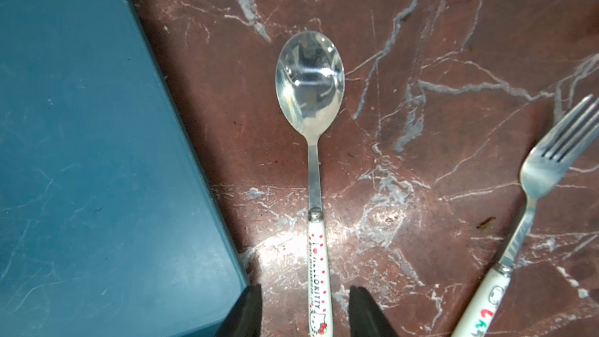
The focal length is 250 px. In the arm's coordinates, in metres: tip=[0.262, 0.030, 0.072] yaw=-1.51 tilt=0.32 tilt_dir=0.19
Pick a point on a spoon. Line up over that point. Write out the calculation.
Spoon: at (310, 77)
Going straight down, the gripper lands at: (309, 236)
Gap right in the picture ~ 0.000 m
Gap up in the picture ~ 0.083 m
Picture right, in the arm's axes = (cos(yaw), sin(yaw)) = (cos(-1.51), sin(-1.51)) = (0.061, -0.998)
Picture up, in the arm's axes = (-sin(yaw), cos(yaw)) = (0.998, 0.061)
Move = gap right * picture right + gap up * picture up = 0.000 * (0.061, -0.998) + 0.083 * (0.998, 0.061) = (0.083, 0.005) m
Target = tip + move = (0.262, 0.030) + (0.083, 0.005) = (0.345, 0.035) m
Length of the move = sqrt(0.083**2 + 0.005**2) = 0.083 m
Lined up already (within 0.02 m)? 0.083 >= 0.02, so no
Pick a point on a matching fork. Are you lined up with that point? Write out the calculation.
Matching fork: at (571, 135)
Going straight down, the gripper lands at: (309, 236)
Gap right in the picture ~ 0.142 m
Gap up in the picture ~ 0.057 m
Picture right, in the arm's axes = (cos(yaw), sin(yaw)) = (cos(-1.51), sin(-1.51)) = (0.061, -0.998)
Picture up, in the arm's axes = (-sin(yaw), cos(yaw)) = (0.998, 0.061)
Move = gap right * picture right + gap up * picture up = 0.142 * (0.061, -0.998) + 0.057 * (0.998, 0.061) = (0.066, -0.138) m
Target = tip + move = (0.262, 0.030) + (0.066, -0.138) = (0.328, -0.108) m
Length of the move = sqrt(0.066**2 + (-0.138)**2) = 0.153 m
Lined up (within 0.02 m)? 0.153 >= 0.02, so no
